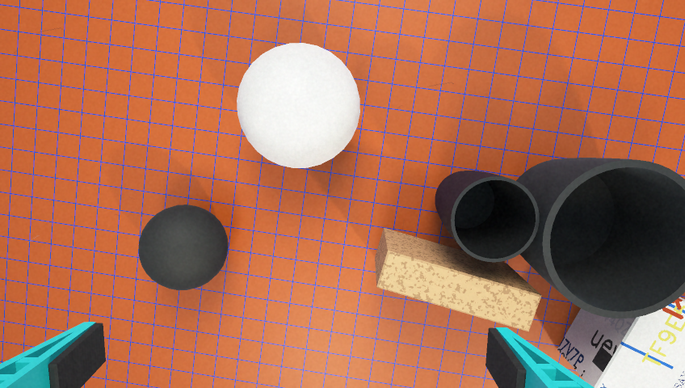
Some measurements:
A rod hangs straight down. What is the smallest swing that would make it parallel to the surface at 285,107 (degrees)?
Approx. 83°
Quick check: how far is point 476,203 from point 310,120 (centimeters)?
Approx. 10.2 centimetres
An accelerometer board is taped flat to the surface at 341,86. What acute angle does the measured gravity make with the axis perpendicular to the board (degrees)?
Approx. 50°
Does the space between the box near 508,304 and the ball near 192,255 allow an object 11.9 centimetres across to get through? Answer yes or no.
No
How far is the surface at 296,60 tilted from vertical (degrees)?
Approx. 52°
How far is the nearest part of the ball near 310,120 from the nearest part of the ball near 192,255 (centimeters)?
Approx. 4.2 centimetres
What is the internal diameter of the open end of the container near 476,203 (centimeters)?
Approx. 3.2 centimetres
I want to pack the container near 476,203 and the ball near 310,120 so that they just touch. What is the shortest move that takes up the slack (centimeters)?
Approx. 5.0 centimetres
